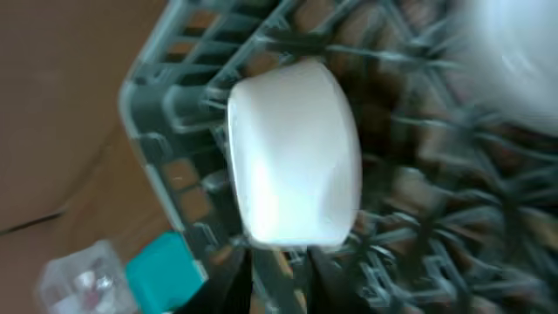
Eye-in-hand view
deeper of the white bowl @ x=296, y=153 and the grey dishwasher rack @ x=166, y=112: grey dishwasher rack
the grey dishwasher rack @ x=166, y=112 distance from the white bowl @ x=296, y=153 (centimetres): 18.5
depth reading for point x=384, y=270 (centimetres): 23.8
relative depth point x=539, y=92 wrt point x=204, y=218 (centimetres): -16.7
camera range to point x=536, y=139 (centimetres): 15.7
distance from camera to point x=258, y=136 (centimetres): 15.7
